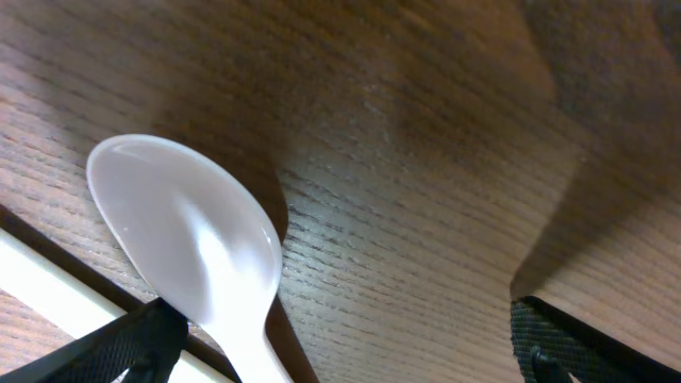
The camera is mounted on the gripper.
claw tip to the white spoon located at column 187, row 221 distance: 4.8 cm
